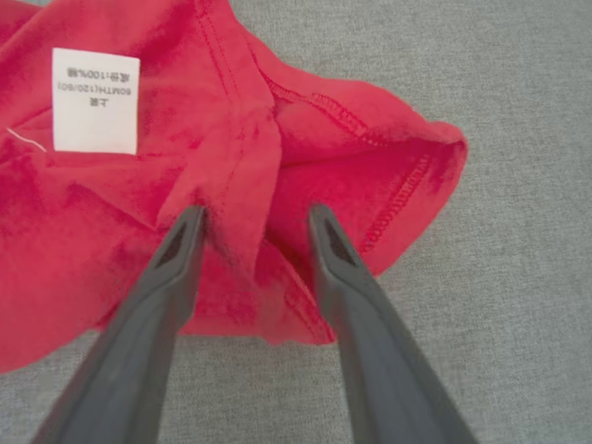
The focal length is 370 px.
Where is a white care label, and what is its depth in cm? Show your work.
Pixel: (92, 77)
Opposite edges: (93, 151), (96, 52)
Span in the image = sqrt((96 - 93)^2 + (151 - 52)^2) = 99 px
True span: about 3.4 cm
Distance = focal length * true span / span in the image = 370 * 3.4 / 99 = 12.7 cm
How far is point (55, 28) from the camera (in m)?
0.154
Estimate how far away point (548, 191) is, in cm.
16.8
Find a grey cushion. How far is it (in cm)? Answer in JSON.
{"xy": [513, 13], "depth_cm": 19.5}
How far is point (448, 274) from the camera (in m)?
0.156
